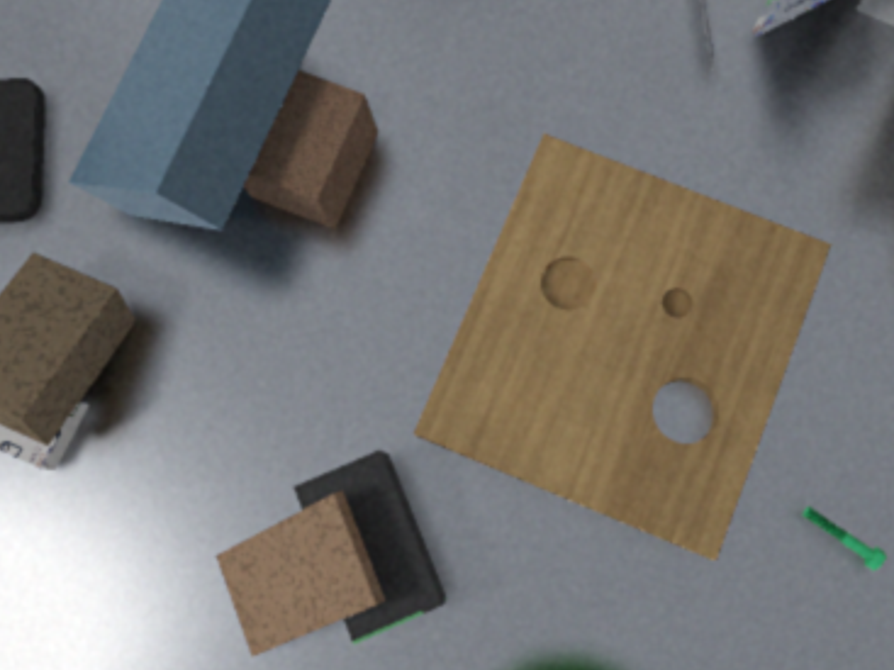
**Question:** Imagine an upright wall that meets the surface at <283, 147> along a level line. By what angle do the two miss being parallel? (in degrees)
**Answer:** 90

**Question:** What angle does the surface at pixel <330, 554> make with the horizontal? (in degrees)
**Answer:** 34

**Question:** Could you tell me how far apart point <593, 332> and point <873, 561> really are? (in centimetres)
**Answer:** 16.9

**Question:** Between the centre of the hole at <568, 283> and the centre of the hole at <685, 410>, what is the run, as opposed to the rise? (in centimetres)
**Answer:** 8.4

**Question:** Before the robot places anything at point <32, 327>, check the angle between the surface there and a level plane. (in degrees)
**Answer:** 17

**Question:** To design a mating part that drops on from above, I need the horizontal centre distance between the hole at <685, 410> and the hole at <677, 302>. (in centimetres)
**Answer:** 5.3

